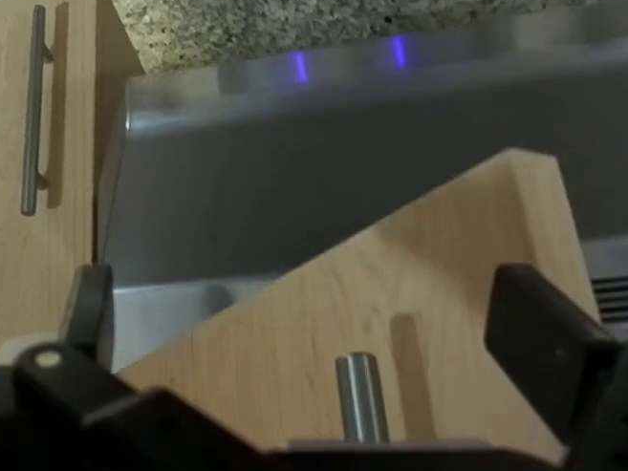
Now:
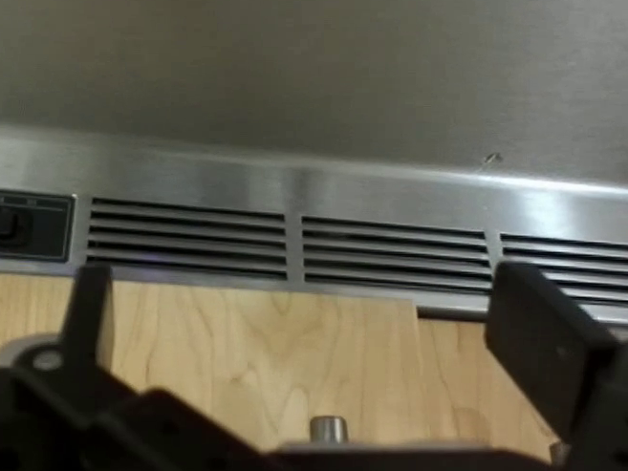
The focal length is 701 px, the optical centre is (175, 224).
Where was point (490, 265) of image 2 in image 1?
out of view
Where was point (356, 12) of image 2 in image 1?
[607, 162]
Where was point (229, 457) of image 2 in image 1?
on the gripper
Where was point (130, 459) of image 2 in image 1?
on the gripper
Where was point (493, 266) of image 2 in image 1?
out of view
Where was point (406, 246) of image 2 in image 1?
out of view
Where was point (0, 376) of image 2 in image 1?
on the gripper
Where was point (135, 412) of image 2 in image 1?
on the gripper
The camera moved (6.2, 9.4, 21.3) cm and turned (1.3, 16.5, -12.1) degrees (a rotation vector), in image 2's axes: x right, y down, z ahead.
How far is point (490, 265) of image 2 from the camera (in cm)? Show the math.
Same point in image 1: out of view, so can't triangulate
Depth by eye: about 30.4 cm
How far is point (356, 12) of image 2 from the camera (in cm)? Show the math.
Same point in image 1: (607, 162)
Lens distortion: small
Without the rotation = (607, 162) rotated by (-1.3, -16.5, 12.1) degrees = (367, 246)
Disparity in y = 246 - 12 = 234 px
Pixels from centre = 246 - 224 = 22 px
Depth = (focal length * move down - pixels from centre * move ahead) / disparity = (701 * 9.4 - 22 * 21.3) / 234 = (6589.4 - 468.6) / 234 = 6120.8 / 234 = 26.2 cm
